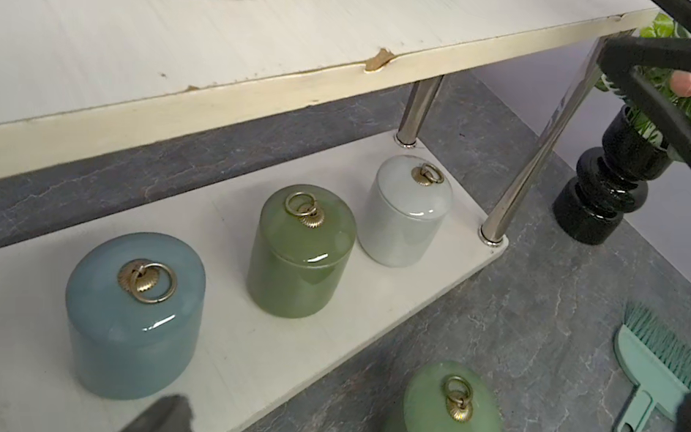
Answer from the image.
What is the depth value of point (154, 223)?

45.8 cm or so.

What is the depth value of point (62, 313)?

39.7 cm or so.

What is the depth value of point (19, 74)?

13.1 cm or so.

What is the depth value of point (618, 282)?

64.7 cm or so.

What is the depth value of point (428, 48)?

19.5 cm or so.

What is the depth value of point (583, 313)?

59.8 cm or so.

